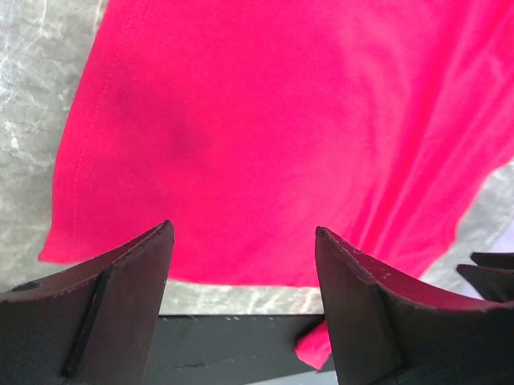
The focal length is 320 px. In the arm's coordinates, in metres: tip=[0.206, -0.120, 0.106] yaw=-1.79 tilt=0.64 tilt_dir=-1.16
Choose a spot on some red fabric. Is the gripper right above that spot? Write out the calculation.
Red fabric: at (252, 122)
Going straight down, the gripper lands at: (178, 160)
Error right in the image ~ 0.059 m
Error up in the image ~ 0.018 m
Image right, in the arm's axes = (cos(yaw), sin(yaw)) = (cos(-1.79), sin(-1.79)) = (-0.217, -0.976)
Image up, in the arm's axes = (-sin(yaw), cos(yaw)) = (0.976, -0.217)
Move = error right * image right + error up * image up = 0.059 * (-0.217, -0.976) + 0.018 * (0.976, -0.217) = (0.005, -0.061) m
New position = tip + move = (0.206, -0.120) + (0.005, -0.061) = (0.211, -0.181) m
Distance to move = sqrt(0.005**2 + (-0.061)**2) = 0.061 m
Lined up (within 0.02 m)? 0.061 >= 0.02, so no
